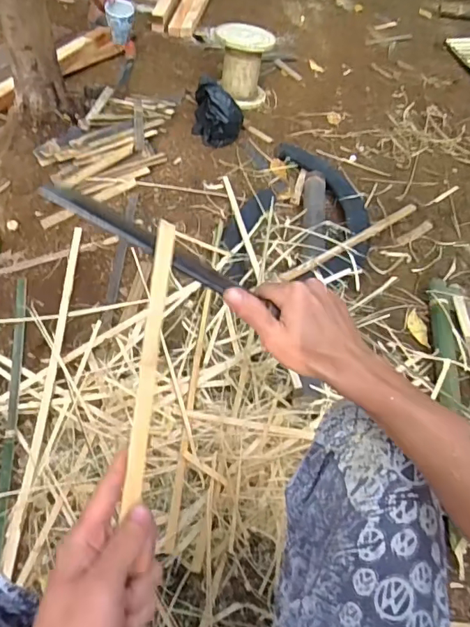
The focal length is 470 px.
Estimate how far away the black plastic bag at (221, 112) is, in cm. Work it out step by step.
Edges: (215, 81), (215, 148)
Real size ≈ 20.0 cm
Apparent size = 148 − 81 = 67 px
Depth = focal length × real size ÷ apparent size = 470 × 20.0 ÷ 67 = 140.3 cm
